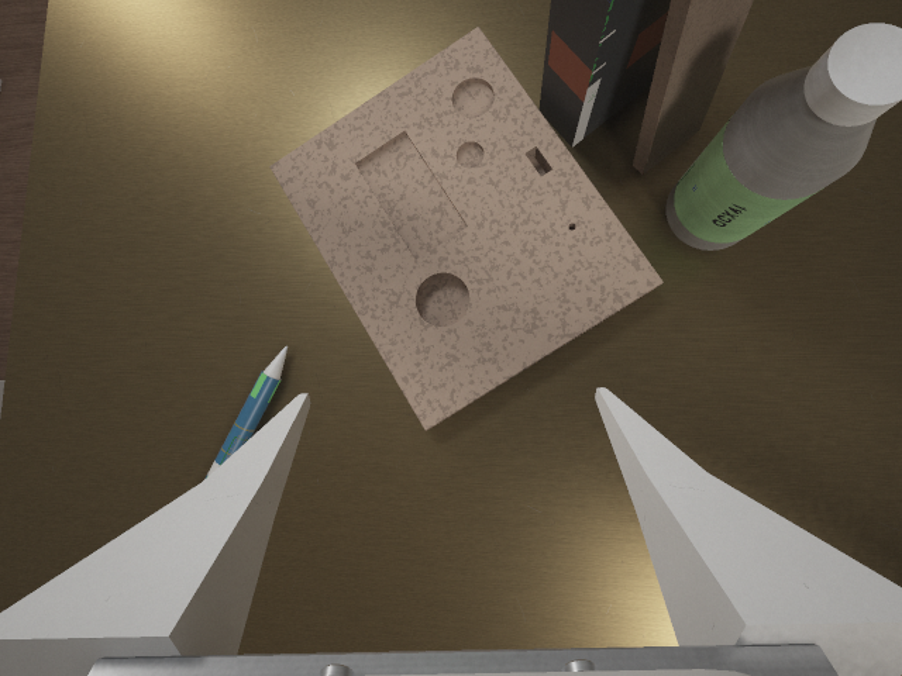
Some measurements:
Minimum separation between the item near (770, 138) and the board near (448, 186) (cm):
3cm
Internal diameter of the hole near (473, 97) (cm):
3cm
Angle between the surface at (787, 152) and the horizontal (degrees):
63 degrees
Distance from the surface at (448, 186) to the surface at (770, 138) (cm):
17cm
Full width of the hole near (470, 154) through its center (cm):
2cm
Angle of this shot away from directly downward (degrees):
9 degrees
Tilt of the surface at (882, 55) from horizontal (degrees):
0 degrees
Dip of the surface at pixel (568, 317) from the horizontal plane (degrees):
0 degrees
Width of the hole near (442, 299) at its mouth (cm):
3cm
